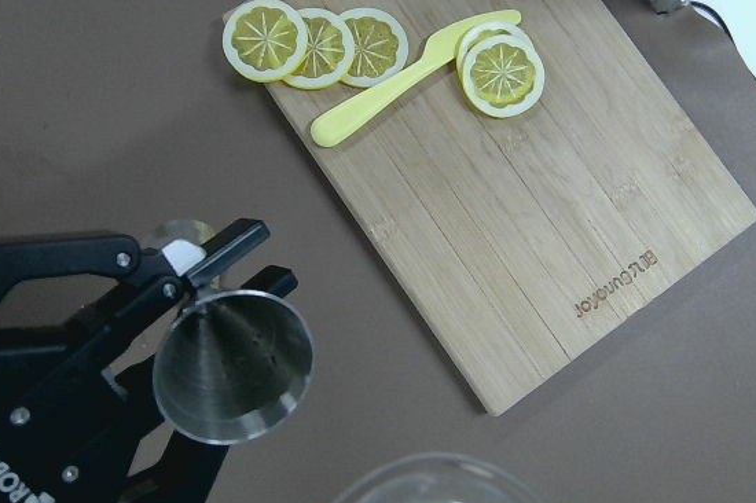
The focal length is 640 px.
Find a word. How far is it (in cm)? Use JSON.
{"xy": [648, 260], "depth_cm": 43.6}
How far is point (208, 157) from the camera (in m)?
0.439
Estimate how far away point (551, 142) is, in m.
0.443
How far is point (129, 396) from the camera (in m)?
0.213
